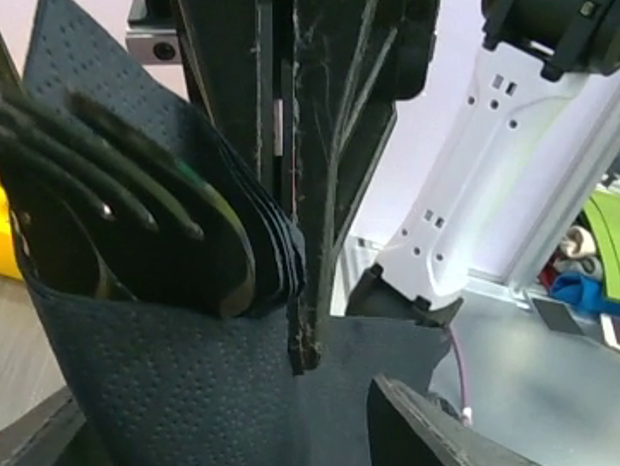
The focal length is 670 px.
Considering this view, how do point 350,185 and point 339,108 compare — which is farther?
point 350,185

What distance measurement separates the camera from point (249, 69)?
122 mm

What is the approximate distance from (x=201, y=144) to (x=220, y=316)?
0.028 metres

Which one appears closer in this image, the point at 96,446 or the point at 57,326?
the point at 57,326

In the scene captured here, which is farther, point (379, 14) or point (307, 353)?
point (379, 14)

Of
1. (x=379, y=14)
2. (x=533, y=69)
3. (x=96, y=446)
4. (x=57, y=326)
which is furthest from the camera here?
(x=533, y=69)

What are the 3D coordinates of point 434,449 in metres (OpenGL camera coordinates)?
(0.018, -0.031, -0.096)

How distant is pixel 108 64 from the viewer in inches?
3.97

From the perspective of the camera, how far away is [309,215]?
0.125 m

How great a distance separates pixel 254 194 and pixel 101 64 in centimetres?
3.1

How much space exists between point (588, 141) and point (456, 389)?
0.355 metres

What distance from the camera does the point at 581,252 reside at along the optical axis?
94.8 cm

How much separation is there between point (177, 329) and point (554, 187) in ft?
2.765

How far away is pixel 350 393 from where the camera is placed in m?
0.160

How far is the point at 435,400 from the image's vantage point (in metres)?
0.665

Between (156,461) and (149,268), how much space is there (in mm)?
33

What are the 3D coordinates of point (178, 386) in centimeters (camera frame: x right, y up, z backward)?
(-2.1, -2.5, -10.6)

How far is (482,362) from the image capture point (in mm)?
761

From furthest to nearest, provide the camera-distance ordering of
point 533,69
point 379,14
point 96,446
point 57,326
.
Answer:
point 533,69
point 379,14
point 96,446
point 57,326

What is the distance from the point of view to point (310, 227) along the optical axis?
12.5 cm

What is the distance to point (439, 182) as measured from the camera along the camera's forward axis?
1.669ft

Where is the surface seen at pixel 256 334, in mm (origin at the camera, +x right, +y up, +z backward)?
(-9, -18, -115)

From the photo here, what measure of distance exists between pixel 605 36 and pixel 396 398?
1.223ft
